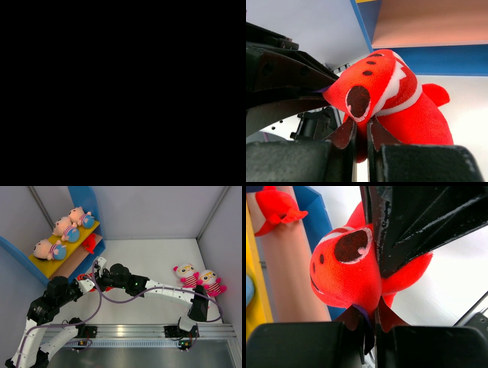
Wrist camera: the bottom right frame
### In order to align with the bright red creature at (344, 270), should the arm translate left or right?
Left.

